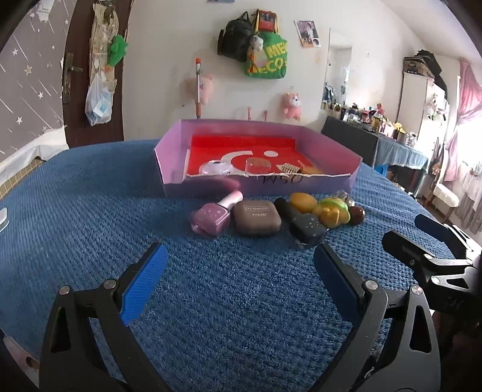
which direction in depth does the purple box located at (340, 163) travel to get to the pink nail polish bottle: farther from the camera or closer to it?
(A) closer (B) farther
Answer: A
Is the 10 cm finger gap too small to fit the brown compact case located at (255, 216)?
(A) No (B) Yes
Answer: A
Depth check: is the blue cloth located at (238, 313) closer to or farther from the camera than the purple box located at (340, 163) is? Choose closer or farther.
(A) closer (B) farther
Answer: A
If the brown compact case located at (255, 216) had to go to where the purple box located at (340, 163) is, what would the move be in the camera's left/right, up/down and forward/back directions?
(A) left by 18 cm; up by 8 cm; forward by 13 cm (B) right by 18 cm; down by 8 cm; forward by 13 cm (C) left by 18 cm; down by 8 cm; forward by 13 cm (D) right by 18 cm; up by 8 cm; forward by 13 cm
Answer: D
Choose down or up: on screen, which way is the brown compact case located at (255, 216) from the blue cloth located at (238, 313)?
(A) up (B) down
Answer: A
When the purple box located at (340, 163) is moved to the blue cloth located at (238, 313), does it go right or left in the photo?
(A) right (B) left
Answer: B
